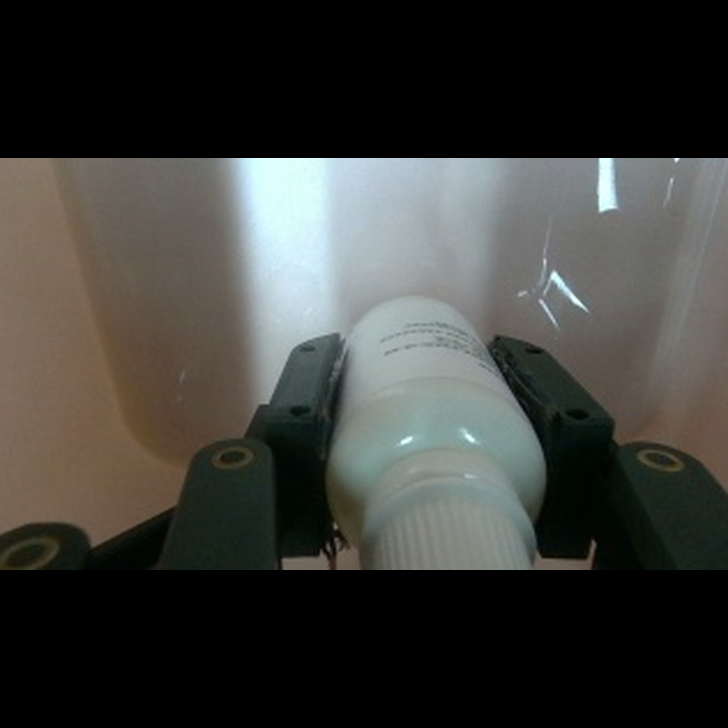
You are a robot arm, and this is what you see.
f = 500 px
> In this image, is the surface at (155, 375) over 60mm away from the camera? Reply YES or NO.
YES.
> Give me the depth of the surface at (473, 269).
~118mm.
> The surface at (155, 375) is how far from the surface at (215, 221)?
~45mm.
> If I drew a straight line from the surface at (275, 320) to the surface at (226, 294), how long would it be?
~13mm.
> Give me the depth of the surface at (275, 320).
~123mm.
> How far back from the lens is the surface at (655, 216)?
~112mm.
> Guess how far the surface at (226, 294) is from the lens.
~120mm.
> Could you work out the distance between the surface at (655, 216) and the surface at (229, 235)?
~97mm.
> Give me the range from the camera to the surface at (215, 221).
~112mm.
